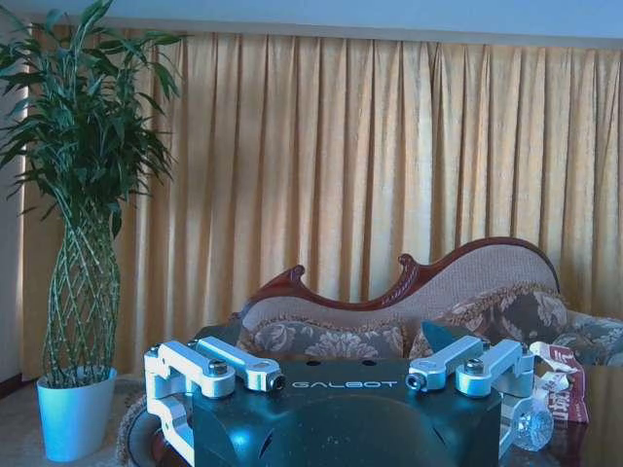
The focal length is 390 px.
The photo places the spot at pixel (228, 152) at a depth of 2.50 metres.
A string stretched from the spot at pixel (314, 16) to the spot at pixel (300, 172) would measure 0.91 metres.
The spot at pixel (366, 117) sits 2.50 metres from the camera.
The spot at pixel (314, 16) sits 2.16 metres from the camera.
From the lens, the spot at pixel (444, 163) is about 2.53 metres away.
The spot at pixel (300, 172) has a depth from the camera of 2.51 metres.
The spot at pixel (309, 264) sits 2.51 metres from the camera.
